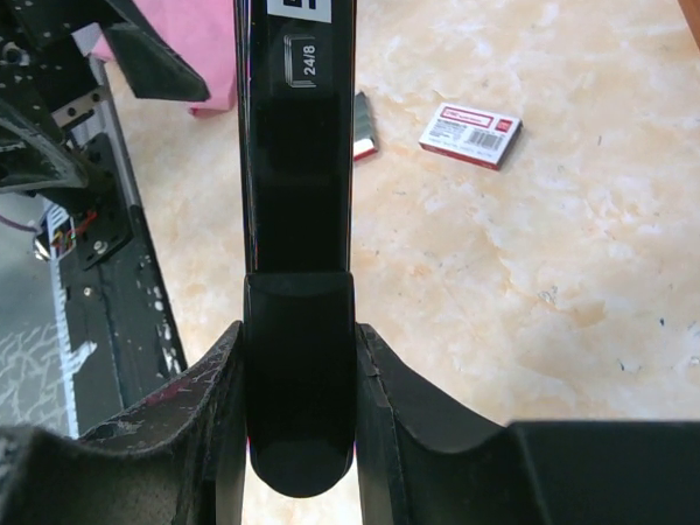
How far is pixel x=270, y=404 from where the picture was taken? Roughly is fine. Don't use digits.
Twelve centimetres.
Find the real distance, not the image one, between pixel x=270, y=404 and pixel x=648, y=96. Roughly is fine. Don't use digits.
Thirty-six centimetres.
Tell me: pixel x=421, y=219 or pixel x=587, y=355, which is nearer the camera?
Pixel x=587, y=355.
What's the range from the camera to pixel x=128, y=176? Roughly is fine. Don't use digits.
Fifty-eight centimetres.
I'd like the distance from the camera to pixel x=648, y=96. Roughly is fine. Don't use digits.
Thirty-five centimetres.
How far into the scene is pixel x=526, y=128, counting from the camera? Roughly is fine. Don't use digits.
Thirty-eight centimetres.
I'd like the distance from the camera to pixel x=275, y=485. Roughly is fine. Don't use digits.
Twelve centimetres.
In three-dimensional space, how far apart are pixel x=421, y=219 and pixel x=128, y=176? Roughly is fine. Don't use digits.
Thirty-seven centimetres.
